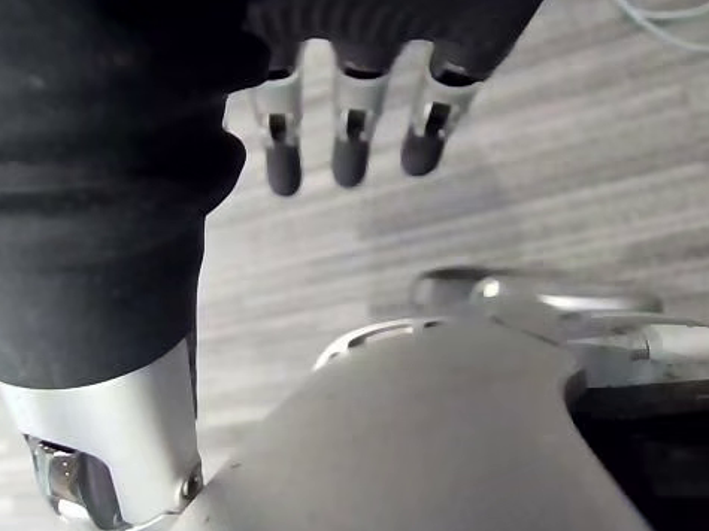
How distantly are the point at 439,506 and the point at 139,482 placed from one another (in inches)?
2.43

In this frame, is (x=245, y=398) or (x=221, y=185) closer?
(x=221, y=185)

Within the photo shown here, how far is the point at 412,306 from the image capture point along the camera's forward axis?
2.023 feet

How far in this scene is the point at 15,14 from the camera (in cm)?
3.5

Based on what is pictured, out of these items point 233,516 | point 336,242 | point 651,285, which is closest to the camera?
point 233,516

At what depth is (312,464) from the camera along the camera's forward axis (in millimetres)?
111

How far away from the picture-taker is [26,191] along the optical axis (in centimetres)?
4.3

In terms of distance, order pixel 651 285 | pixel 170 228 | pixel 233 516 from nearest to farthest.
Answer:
1. pixel 170 228
2. pixel 233 516
3. pixel 651 285

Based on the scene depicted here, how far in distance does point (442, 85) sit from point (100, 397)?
10.7cm

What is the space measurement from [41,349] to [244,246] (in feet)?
2.19

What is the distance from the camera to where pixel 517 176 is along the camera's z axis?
0.59 metres

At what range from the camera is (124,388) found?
0.201ft

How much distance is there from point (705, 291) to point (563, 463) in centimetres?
52.5

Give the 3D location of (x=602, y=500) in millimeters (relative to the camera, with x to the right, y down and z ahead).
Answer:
(56, 53, 106)

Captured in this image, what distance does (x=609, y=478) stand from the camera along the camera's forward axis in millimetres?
112

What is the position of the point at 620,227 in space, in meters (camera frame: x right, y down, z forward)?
(0.318, -0.046, 0.548)

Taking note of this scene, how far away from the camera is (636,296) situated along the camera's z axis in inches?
21.09

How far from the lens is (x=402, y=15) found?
2.90 inches

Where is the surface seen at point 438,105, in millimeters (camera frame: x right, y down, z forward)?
(26, -49, 137)

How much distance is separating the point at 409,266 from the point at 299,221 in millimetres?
183

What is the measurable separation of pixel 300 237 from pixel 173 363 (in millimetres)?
615

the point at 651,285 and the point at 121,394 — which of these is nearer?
the point at 121,394

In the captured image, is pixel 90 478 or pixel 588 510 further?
pixel 588 510
